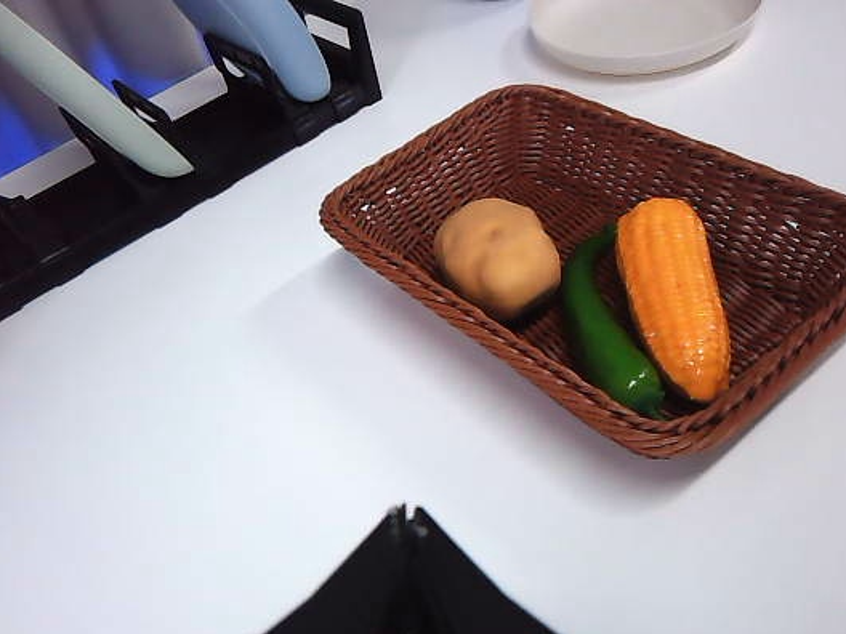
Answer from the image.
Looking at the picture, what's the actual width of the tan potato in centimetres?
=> Close to 5.8 centimeters.
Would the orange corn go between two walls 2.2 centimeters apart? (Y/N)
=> N
